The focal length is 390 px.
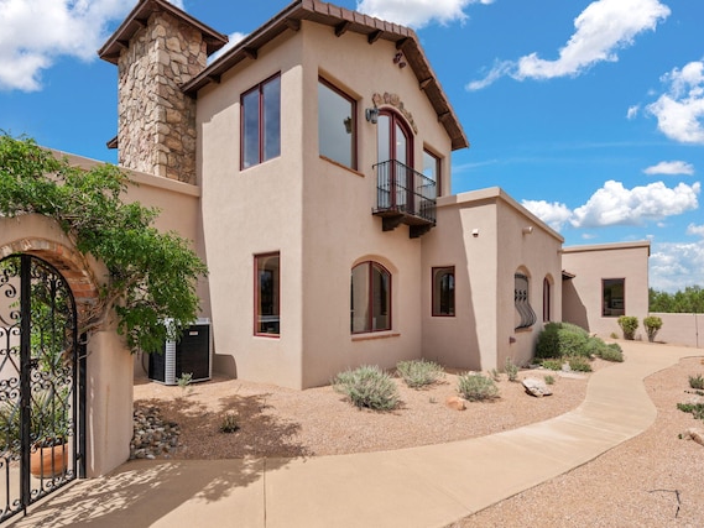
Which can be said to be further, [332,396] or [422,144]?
[422,144]

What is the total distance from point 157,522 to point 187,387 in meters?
4.72

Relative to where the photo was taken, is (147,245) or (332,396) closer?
(147,245)

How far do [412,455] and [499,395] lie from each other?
350 cm

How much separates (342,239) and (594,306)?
52.3 ft

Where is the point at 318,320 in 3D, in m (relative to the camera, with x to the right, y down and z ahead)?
(-0.70, 1.18, 8.17)

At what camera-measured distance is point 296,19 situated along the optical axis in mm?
8035

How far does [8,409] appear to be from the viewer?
499 centimetres

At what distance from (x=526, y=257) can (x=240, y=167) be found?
881 cm

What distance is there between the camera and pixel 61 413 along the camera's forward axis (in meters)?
4.68

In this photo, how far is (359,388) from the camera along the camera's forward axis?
6.85 m

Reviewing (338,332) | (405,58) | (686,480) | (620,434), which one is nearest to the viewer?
(686,480)

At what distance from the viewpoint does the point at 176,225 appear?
32.2 feet

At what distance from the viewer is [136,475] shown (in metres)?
4.33

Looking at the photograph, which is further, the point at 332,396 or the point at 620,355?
the point at 620,355

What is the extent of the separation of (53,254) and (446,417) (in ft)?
18.8

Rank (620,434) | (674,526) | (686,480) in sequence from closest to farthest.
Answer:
(674,526)
(686,480)
(620,434)

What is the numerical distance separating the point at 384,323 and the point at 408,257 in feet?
6.61

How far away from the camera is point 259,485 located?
13.6ft

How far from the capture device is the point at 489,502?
12.6ft

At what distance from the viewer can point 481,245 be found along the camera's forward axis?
402 inches

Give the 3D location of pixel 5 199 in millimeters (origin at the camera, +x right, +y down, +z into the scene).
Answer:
(-3010, -559, 3382)

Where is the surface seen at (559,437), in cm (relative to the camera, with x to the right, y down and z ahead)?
(300, 250, 571)
